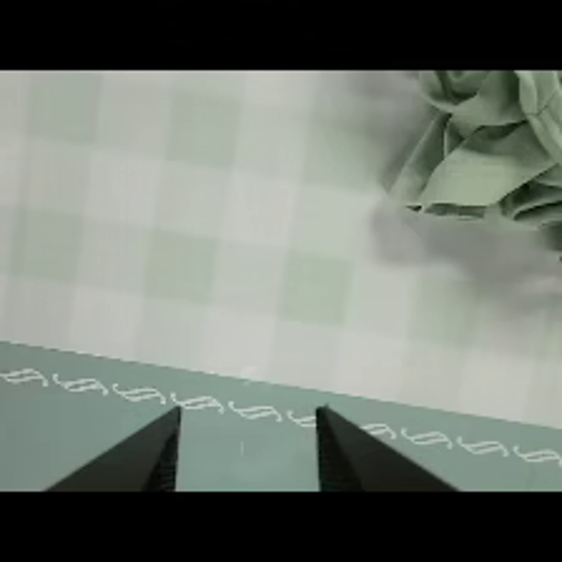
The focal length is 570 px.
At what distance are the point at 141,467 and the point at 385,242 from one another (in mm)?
237

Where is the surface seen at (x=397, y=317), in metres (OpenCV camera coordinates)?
(0.092, 0.003, 0.345)

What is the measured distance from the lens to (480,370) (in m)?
0.350

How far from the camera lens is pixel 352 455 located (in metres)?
0.154

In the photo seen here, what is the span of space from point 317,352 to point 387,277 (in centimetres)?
6.1

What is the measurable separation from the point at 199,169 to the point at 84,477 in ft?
0.753

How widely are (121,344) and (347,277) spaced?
0.140 metres

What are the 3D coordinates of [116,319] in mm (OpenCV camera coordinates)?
(-75, 4, 341)

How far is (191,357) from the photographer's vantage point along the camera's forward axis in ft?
1.132

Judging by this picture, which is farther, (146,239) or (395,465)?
(146,239)

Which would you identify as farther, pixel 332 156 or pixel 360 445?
pixel 332 156

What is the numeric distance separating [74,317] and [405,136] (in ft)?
0.722

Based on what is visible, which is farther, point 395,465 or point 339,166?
point 339,166

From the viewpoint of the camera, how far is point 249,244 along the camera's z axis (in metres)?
0.337

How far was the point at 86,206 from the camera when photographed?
0.332m

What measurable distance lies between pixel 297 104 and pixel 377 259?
10.1 cm

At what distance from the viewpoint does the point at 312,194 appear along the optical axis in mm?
334

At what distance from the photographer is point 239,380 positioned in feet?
1.141

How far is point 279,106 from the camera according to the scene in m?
0.328

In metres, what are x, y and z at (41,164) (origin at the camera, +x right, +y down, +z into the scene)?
(-0.116, -0.085, 0.329)

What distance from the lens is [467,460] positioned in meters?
0.357
